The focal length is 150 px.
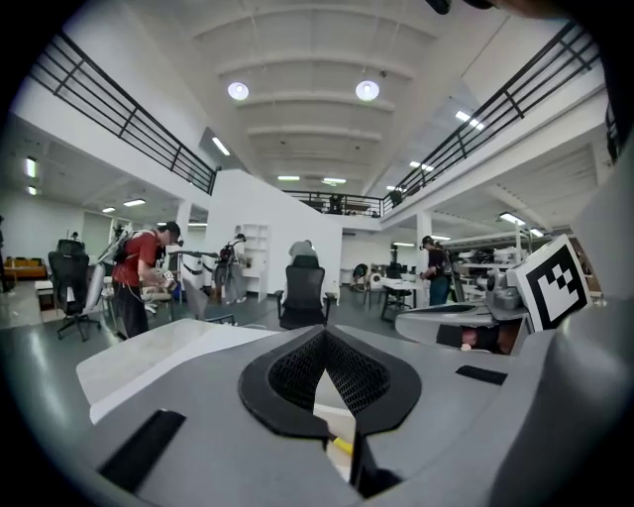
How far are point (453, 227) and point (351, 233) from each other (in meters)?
3.774

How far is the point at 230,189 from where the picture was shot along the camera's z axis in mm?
3760

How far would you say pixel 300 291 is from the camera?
1.907 meters

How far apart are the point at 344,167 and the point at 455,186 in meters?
5.705

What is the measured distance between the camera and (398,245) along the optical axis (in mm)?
6280

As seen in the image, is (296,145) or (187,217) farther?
(296,145)

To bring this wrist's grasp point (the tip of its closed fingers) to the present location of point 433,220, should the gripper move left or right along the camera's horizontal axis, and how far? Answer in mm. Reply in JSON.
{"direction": "right", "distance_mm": 3158}

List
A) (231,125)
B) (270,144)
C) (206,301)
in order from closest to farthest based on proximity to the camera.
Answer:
1. (206,301)
2. (231,125)
3. (270,144)

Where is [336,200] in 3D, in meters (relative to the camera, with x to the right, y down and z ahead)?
(0.594, -2.088, 5.679)

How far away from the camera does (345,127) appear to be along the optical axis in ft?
15.031

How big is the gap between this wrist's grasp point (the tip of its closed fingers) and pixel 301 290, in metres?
1.869

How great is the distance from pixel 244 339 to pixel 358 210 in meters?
5.737

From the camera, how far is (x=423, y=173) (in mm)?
3296

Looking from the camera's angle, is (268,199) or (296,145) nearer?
(268,199)

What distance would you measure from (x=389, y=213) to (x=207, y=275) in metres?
5.504

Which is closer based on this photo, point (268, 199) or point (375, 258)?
point (268, 199)

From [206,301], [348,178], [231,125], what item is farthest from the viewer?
[348,178]

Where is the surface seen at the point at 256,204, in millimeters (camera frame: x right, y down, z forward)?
(-1751, -1323, 3739)

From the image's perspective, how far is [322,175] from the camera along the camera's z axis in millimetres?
7610

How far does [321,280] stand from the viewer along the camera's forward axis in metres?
1.958

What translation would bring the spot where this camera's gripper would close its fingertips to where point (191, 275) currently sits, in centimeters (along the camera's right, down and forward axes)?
(-273.8, 41.8, 245.7)

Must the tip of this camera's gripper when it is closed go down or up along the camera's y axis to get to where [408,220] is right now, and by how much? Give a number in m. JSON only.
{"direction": "up", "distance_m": 1.039}

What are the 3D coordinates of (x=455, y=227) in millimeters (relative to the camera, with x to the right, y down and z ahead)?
(4310, -848, 3840)

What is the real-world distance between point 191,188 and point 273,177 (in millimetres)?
5510

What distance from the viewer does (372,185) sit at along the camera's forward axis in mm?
6458

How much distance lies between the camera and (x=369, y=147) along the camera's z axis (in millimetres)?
5321

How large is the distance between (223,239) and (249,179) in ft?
6.009
